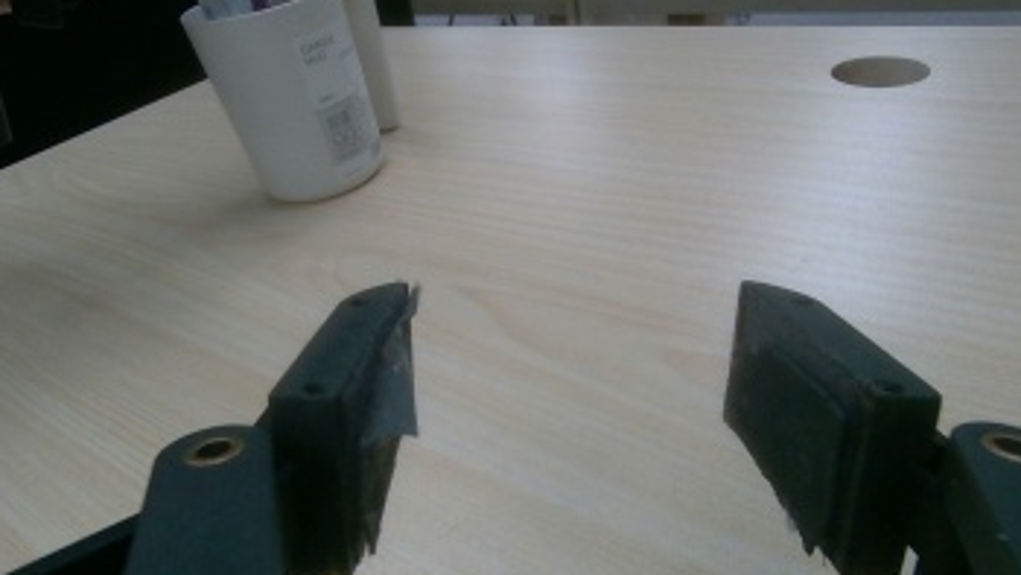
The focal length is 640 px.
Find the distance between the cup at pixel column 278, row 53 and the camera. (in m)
Approximately 0.29 meters.
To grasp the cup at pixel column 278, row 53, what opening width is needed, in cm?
Approximately 7 centimeters.
